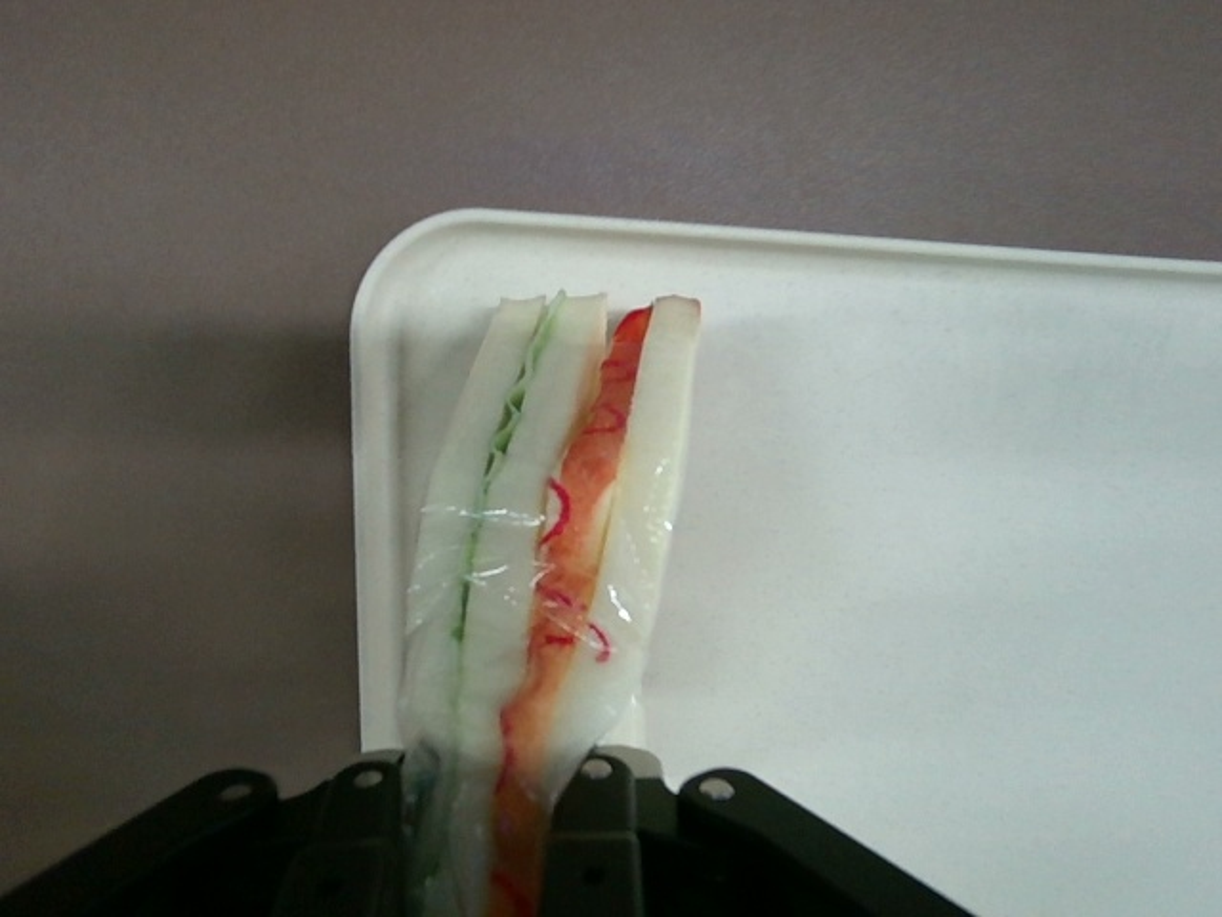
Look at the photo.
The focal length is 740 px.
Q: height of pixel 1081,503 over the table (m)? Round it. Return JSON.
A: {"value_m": 0.00}
